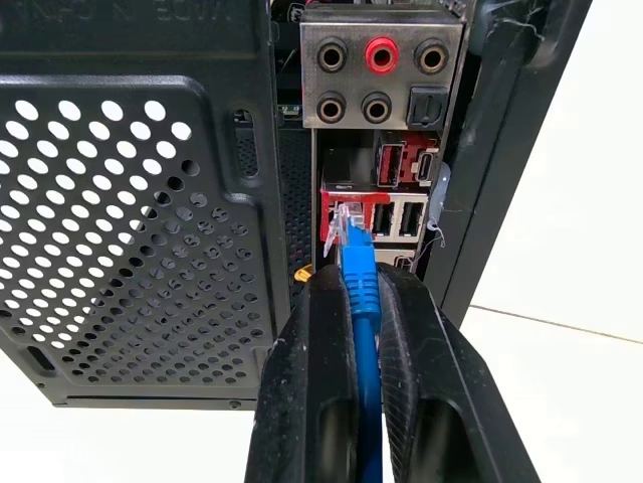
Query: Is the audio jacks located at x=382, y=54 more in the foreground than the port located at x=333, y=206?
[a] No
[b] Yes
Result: b
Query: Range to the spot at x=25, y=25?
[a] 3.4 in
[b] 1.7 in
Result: a
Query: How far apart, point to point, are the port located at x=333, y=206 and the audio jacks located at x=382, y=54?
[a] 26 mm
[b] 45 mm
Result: b
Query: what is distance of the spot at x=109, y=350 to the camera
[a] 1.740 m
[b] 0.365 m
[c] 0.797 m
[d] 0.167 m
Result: d
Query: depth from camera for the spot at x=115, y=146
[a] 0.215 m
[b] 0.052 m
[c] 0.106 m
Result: c
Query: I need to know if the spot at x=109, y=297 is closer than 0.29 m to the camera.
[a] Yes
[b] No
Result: a
